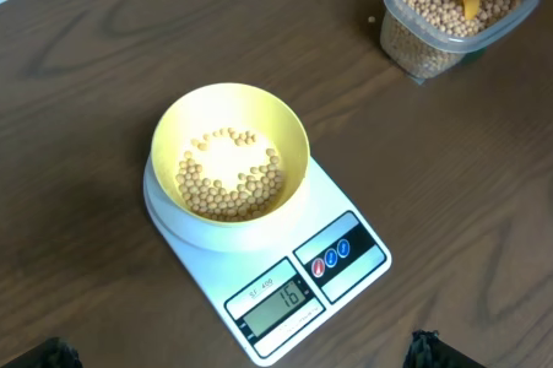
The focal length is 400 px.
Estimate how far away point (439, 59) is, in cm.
39.2
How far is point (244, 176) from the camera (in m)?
0.339
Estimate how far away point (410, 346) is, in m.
0.338
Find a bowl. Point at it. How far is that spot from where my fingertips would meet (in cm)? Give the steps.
Where the fingertips would meet: at (240, 363), depth ≈ 9.5 cm
Bowl: at (226, 104), depth ≈ 33.2 cm
Forward = object depth − fingertip depth = 33.2 − 9.5 = 23.7 cm
Right of the fingertips ≈ -1.5 cm
Down from the fingertips ≈ -13.1 cm
Total distance = √(forward² + right² + down²) = √(23.7² + (-1.5)² + (-13.1)²) = 27.1 cm
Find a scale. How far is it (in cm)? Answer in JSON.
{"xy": [278, 287], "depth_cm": 33.2}
